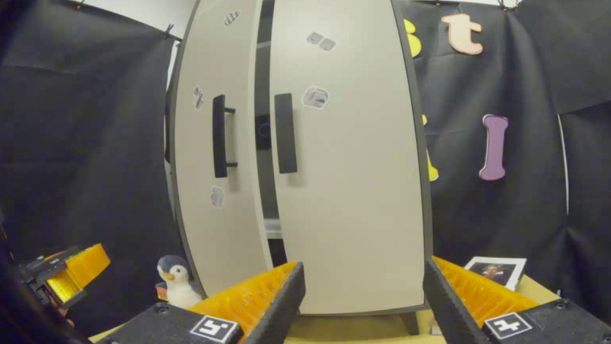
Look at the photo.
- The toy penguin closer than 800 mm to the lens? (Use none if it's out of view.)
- yes
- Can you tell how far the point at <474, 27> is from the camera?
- 754 mm
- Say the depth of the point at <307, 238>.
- 422 mm
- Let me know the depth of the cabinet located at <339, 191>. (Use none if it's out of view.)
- 409 mm
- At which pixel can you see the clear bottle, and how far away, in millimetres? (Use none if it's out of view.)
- none
